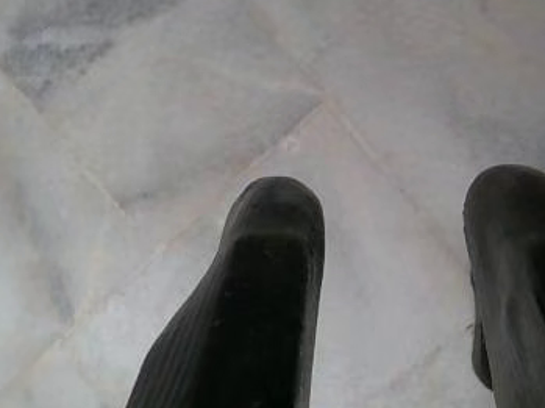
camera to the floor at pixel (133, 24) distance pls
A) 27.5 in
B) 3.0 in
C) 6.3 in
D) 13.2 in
A
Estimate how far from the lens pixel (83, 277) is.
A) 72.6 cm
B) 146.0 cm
A
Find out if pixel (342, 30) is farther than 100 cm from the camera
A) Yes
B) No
B
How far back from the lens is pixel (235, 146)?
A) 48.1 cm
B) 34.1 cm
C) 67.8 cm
C
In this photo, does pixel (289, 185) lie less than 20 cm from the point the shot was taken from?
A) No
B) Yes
B
